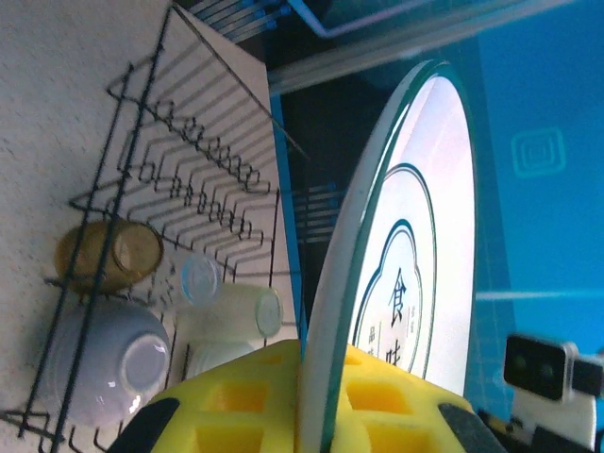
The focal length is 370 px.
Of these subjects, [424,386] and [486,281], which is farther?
[486,281]

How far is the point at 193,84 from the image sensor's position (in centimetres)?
56.5

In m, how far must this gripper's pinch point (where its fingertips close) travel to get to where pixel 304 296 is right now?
0.748

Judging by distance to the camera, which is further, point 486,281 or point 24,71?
point 486,281

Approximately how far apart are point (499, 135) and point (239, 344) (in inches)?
22.29

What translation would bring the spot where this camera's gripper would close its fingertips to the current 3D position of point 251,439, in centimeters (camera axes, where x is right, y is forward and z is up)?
(-0.9, -3.5, 0.0)

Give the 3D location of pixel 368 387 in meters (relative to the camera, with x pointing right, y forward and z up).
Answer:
(0.013, 0.070, -0.031)

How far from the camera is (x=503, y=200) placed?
651mm

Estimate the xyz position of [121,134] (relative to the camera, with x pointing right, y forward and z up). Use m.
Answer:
(-0.215, 0.434, 0.109)

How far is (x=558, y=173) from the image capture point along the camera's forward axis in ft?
2.011

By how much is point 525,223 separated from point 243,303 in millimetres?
516

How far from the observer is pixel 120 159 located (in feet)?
1.406

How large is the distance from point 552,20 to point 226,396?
2.601 ft

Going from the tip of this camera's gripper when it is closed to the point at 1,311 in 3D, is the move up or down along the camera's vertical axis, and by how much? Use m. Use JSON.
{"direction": "down", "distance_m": 0.038}

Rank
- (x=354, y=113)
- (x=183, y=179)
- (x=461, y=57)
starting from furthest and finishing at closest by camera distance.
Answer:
1. (x=354, y=113)
2. (x=461, y=57)
3. (x=183, y=179)

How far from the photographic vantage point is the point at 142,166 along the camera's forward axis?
1.459ft

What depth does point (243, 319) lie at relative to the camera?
1.341 feet

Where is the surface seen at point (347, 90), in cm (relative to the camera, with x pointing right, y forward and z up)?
(9.7, 77.5, 28.7)

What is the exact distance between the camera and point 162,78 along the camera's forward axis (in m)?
0.506

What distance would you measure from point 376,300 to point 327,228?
675mm

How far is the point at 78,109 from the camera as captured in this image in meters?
0.390

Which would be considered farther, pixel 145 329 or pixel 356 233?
pixel 145 329

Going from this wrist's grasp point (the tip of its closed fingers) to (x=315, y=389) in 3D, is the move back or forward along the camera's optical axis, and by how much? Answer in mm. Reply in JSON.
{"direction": "back", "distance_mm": 36}

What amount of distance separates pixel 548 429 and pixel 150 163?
0.474 metres

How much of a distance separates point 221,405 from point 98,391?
11.48 inches

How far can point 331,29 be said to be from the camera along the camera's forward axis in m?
0.675

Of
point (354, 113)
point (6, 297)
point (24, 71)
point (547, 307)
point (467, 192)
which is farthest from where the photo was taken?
point (354, 113)
